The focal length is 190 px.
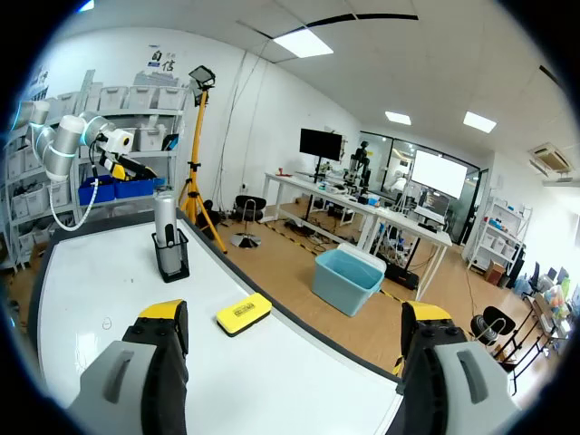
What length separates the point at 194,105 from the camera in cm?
183.4

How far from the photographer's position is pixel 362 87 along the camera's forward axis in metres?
2.769

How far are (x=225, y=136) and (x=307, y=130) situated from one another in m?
1.166

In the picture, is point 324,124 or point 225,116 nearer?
point 225,116

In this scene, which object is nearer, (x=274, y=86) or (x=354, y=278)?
(x=354, y=278)

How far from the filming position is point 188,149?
6.787 ft

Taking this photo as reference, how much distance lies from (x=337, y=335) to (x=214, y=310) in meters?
1.144

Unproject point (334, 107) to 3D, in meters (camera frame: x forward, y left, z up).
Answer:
(4.012, -0.981, 2.804)

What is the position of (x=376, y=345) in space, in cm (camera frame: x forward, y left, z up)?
(108.0, -59.2, -89.8)

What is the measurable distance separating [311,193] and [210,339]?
195.7 centimetres

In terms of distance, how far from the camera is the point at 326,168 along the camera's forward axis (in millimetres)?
3361

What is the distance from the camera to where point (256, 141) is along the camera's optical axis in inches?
111.48

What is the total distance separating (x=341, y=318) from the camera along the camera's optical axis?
1.336 m

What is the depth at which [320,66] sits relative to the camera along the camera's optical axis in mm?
2349

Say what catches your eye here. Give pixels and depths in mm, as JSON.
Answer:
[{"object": "eraser", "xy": [243, 314], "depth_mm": 318}]

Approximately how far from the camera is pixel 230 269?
0.472 m

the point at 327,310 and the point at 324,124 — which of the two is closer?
the point at 327,310

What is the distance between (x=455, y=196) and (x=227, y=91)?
10.139ft
